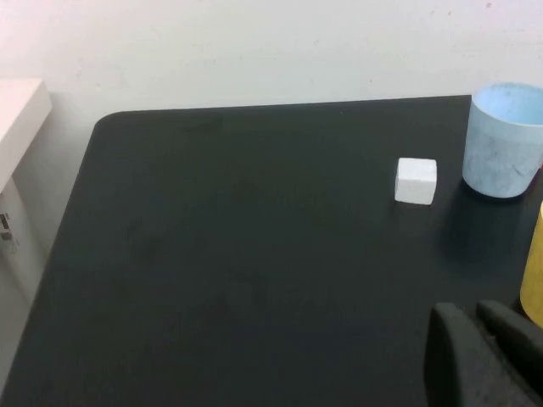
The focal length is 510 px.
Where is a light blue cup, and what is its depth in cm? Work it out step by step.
Pixel: (502, 140)
Edges: (502, 83), (502, 197)
Apparent span = 197 - 83 = 114 px
Physical span ≈ 10.7 cm
Depth = focal length × physical span / apparent span = 510 × 10.7 / 114 = 47.9 cm
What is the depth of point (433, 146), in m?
0.565
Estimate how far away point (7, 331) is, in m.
0.853
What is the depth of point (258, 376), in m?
0.351
